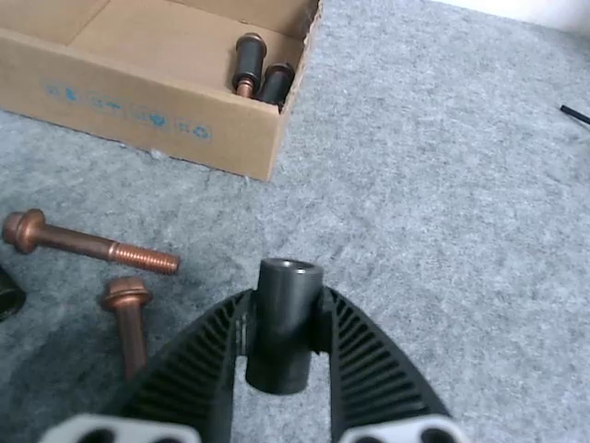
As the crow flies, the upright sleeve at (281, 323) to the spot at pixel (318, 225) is 4.2in.
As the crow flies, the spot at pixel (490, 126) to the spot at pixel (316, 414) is 9.2in.
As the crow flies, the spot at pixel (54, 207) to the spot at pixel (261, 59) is 6.0in.
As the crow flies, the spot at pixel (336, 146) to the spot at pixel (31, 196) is 6.6in.
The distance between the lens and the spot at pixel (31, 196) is 8.0in.
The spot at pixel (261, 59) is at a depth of 10.7in.
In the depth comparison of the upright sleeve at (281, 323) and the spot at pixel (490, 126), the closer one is the upright sleeve at (281, 323).
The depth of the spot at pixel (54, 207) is 8.0in.
